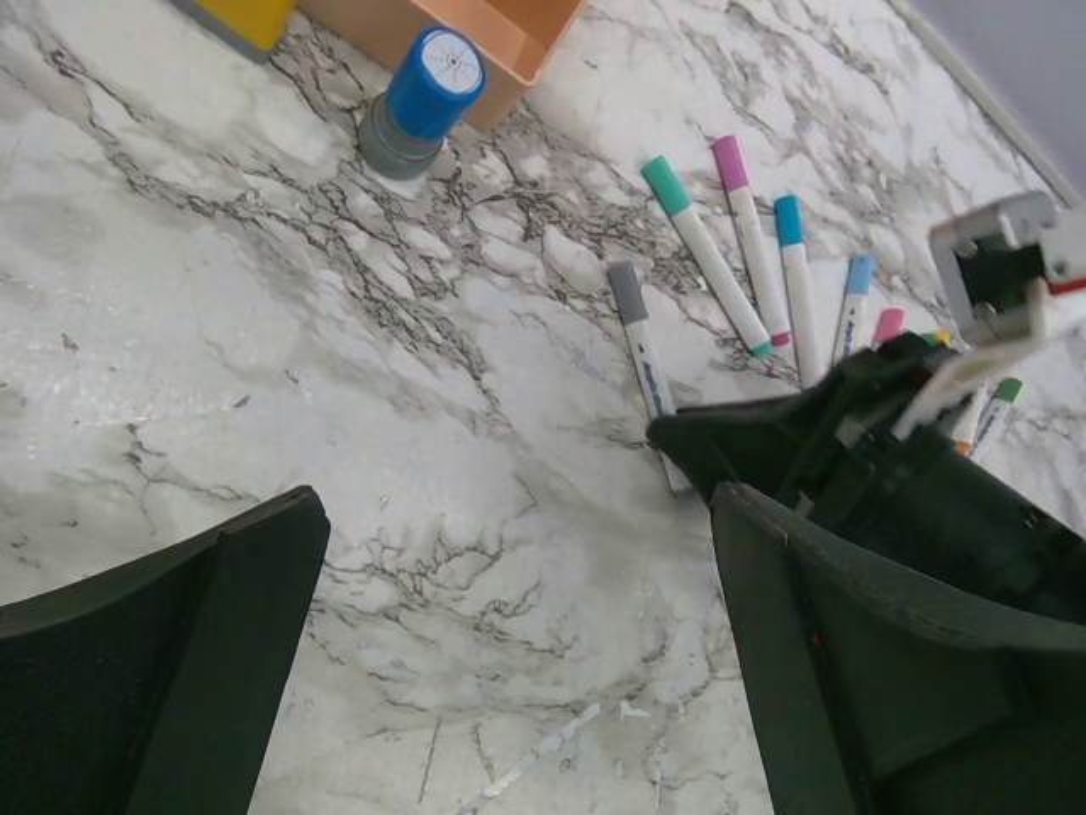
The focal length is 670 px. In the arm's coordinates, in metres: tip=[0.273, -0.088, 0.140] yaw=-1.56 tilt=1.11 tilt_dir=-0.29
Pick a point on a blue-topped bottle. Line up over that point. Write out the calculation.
Blue-topped bottle: pixel (438, 80)
Going straight down, the gripper lands at: (361, 508)
Gap right in the image: about 0.004 m
Gap up in the image: about 0.143 m
Image right, in the arm's axes = (cos(yaw), sin(yaw)) = (cos(-1.56), sin(-1.56)) = (0.011, -1.000)
Image up, in the arm's axes = (-sin(yaw), cos(yaw)) = (1.000, 0.011)
Move = gap right * image right + gap up * image up = 0.004 * (0.011, -1.000) + 0.143 * (1.000, 0.011) = (0.143, -0.002) m
Goal = tip + move = (0.273, -0.088) + (0.143, -0.002) = (0.416, -0.090) m
Length of the move = sqrt(0.143^2 + (-0.002)^2) = 0.143 m
Lined up to begin with (within 0.02 m)? 0.143 >= 0.02, so no
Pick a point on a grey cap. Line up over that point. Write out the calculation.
Grey cap: pixel (623, 279)
Going straight down, the gripper lands at: (361, 508)
Gap right in the image: about 0.126 m
Gap up in the image: about 0.114 m
Image right, in the arm's axes = (cos(yaw), sin(yaw)) = (cos(-1.56), sin(-1.56)) = (0.011, -1.000)
Image up, in the arm's axes = (-sin(yaw), cos(yaw)) = (1.000, 0.011)
Move = gap right * image right + gap up * image up = 0.126 * (0.011, -1.000) + 0.114 * (1.000, 0.011) = (0.115, -0.125) m
Goal = tip + move = (0.273, -0.088) + (0.115, -0.125) = (0.388, -0.213) m
Length of the move = sqrt(0.115^2 + (-0.125)^2) = 0.170 m
Lined up to begin with (within 0.02 m)? 0.170 >= 0.02, so no
